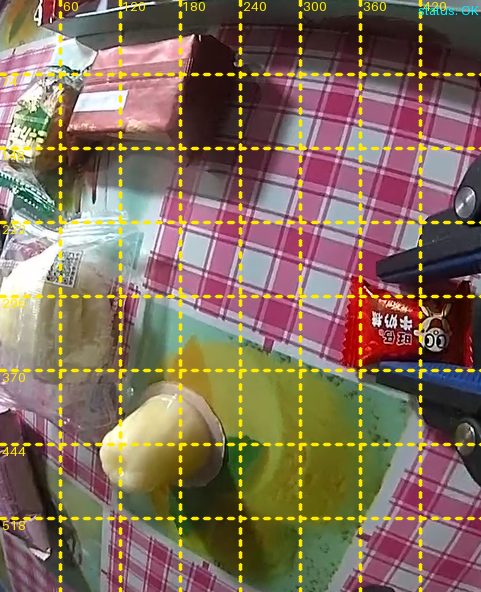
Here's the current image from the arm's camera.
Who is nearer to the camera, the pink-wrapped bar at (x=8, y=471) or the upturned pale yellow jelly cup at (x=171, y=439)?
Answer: The upturned pale yellow jelly cup
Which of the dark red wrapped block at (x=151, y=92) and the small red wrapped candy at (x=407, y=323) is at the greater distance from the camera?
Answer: The dark red wrapped block
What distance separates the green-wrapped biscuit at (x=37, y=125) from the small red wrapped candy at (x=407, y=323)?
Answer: About 189 mm
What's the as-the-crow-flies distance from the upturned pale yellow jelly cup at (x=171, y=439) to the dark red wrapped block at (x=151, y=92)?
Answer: About 129 mm
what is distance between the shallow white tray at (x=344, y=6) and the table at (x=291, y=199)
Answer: About 70 mm
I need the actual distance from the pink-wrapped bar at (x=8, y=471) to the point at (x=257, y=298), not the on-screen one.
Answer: About 187 mm
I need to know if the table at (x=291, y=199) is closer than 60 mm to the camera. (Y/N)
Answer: N
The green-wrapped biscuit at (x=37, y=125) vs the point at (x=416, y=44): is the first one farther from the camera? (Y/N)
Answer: Y
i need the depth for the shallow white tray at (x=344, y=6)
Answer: About 102 mm
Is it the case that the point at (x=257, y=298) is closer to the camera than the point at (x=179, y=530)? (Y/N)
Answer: Y
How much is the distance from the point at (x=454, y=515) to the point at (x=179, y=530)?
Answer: About 126 mm
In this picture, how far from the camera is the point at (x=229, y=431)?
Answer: About 156 mm
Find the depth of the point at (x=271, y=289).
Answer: About 145 mm
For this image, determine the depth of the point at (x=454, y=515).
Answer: About 116 mm
